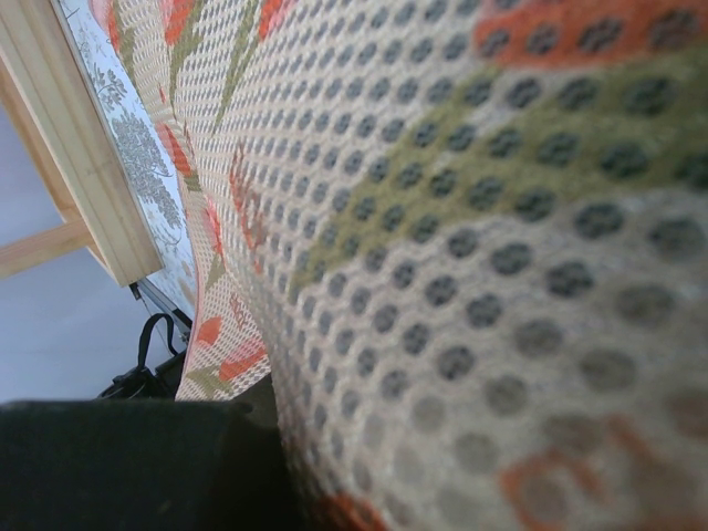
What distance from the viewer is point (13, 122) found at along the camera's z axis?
510 mm

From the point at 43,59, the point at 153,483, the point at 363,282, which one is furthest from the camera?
the point at 43,59

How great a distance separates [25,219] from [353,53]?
711 mm

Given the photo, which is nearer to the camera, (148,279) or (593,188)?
(593,188)

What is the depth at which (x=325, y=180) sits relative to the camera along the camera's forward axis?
6.2 cm

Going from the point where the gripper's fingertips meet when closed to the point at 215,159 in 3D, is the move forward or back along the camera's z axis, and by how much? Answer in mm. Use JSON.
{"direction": "back", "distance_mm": 39}

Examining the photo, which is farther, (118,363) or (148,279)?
(118,363)

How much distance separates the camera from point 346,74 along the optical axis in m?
0.062

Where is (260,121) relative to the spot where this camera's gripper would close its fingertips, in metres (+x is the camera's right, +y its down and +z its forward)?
(-0.017, -0.048, -0.064)

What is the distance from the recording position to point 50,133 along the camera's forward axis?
1.207 feet

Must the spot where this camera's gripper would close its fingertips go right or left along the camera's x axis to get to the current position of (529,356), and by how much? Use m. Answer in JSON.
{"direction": "right", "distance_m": 0.016}

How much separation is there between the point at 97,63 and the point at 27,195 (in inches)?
14.32

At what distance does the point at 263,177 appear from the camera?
8.0 cm

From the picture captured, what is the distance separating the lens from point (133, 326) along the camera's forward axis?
0.772 meters

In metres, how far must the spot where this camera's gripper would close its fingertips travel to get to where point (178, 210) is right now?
0.260

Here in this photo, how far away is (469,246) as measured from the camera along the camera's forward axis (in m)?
0.044

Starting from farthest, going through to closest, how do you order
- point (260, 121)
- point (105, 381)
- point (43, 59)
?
point (105, 381) → point (43, 59) → point (260, 121)

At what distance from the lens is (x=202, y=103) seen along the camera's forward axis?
118 millimetres

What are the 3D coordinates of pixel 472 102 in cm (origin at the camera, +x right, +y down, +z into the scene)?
(1.2, -1.8, 4.6)

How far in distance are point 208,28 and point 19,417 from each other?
110 mm

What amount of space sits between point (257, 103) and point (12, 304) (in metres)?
0.726

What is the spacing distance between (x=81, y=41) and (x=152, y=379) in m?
0.331

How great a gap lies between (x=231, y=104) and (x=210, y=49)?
0.077 ft

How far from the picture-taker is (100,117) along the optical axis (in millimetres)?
385

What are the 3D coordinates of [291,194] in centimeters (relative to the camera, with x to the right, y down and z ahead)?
(-1.0, -1.2, 7.0)

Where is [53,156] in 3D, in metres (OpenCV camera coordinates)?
(-0.266, -0.101, 0.380)

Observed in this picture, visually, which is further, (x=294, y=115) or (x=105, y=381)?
(x=105, y=381)
